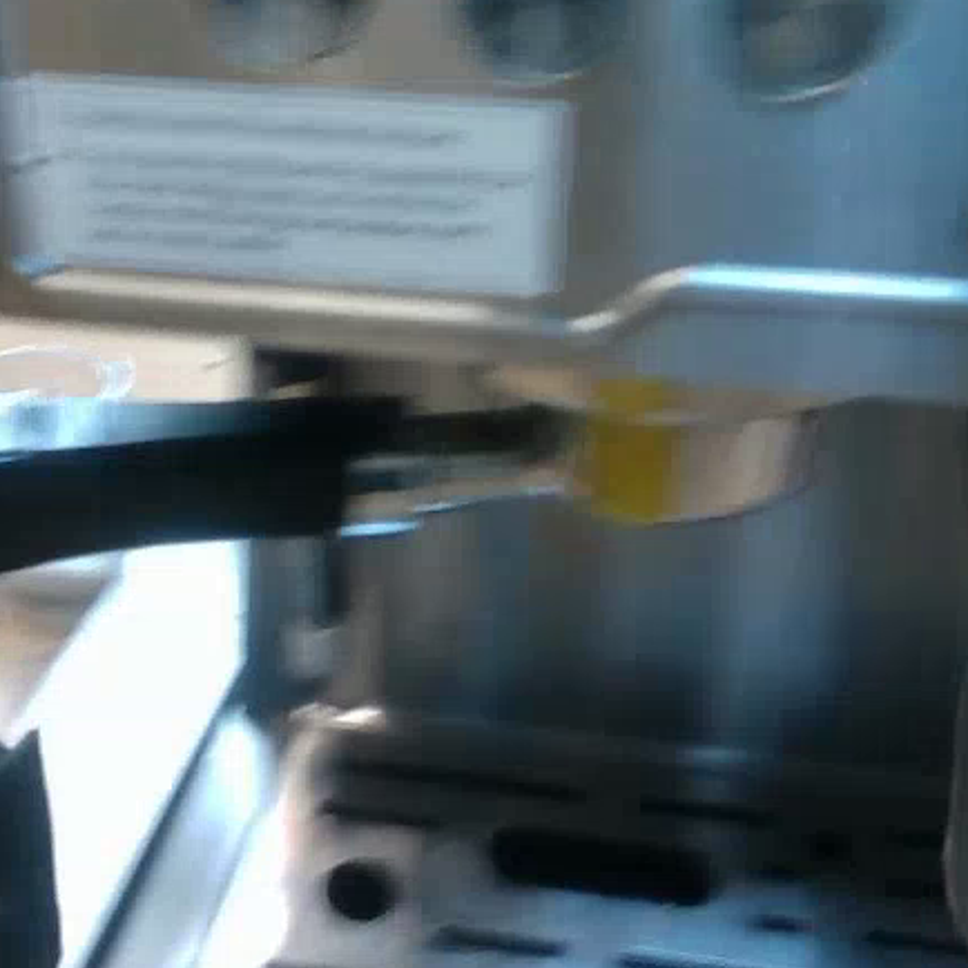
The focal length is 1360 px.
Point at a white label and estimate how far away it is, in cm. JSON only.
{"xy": [275, 184], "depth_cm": 17.6}
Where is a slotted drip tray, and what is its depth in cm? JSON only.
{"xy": [436, 864], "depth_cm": 33.0}
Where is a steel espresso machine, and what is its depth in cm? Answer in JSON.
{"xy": [728, 663], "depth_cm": 34.6}
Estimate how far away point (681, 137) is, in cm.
16.5
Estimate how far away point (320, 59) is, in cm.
16.7
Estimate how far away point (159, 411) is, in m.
0.24
